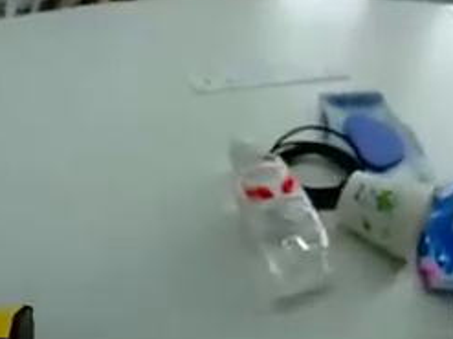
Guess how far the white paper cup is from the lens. 32.3 centimeters
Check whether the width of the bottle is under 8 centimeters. Yes
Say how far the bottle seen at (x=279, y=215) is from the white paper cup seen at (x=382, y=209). 9.3 centimeters
